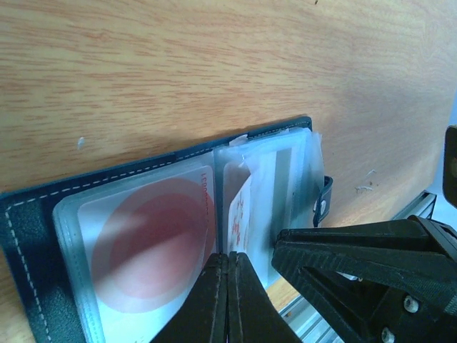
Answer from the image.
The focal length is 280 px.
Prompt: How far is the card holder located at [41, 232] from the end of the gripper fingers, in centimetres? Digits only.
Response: 5.8

